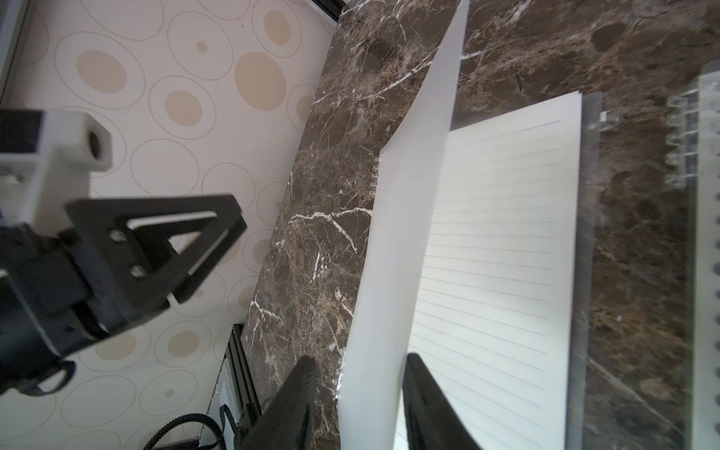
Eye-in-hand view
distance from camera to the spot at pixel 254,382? 44.7 centimeters
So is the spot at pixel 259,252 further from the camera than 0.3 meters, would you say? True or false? True
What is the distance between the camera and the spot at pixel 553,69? 17.6 centimeters
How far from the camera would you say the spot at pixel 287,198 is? 52.5 centimeters
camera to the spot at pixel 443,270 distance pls 20.6 centimeters
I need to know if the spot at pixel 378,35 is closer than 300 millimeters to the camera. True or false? False
